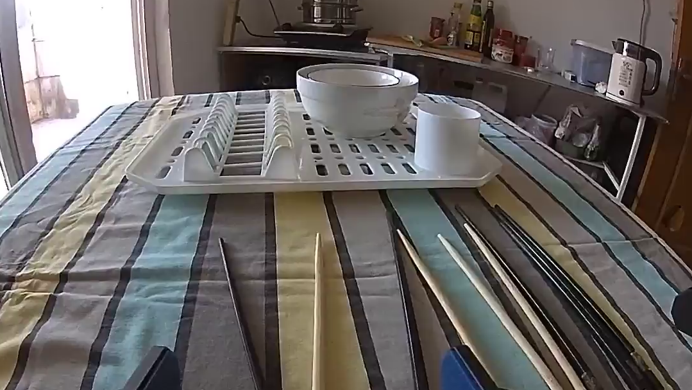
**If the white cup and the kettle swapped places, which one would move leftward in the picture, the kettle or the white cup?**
the kettle

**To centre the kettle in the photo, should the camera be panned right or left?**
right

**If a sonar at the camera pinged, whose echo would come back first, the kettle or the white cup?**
the white cup

